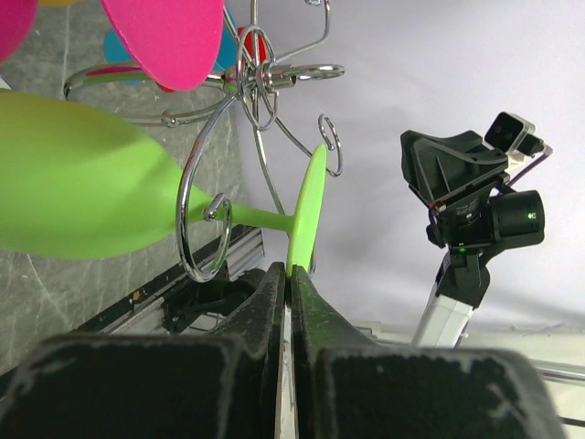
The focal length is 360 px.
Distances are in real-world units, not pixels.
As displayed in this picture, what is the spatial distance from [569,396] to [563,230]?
330 mm

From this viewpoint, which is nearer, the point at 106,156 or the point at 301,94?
the point at 106,156

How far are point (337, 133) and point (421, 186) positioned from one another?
41.2 cm

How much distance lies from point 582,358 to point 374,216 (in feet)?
1.811

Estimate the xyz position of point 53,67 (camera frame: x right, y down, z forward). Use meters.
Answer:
(-0.279, -0.181, 0.413)

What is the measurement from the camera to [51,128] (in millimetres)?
141

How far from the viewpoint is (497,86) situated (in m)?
0.668

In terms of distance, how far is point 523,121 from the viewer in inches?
16.44

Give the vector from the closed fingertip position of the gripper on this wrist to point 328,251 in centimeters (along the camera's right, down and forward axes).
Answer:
(9.0, 5.5, 73.2)

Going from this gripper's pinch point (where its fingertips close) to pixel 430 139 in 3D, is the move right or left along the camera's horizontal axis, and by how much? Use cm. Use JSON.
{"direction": "right", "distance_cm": 15.1}

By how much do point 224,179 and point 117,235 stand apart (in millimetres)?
636

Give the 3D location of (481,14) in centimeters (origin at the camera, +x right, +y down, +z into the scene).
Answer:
(34.6, -37.9, 64.3)

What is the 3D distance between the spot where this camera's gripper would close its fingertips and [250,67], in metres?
0.121

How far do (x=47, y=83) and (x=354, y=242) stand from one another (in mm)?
653

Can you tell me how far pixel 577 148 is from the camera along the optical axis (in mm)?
661

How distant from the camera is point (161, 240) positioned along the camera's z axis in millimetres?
590

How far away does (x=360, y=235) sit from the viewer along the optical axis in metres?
0.841

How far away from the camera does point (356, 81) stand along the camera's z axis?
74.6 cm

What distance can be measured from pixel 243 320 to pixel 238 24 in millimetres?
853

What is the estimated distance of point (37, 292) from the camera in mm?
399

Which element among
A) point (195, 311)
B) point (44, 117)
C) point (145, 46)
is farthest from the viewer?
point (195, 311)

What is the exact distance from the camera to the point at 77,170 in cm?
14.0

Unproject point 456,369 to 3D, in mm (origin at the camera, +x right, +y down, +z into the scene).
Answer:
(15, 13, 32)

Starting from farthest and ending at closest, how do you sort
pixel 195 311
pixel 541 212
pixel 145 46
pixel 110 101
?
1. pixel 195 311
2. pixel 110 101
3. pixel 541 212
4. pixel 145 46

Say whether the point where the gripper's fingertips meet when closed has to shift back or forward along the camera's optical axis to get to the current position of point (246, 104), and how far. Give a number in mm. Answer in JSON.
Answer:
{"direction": "forward", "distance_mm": 54}
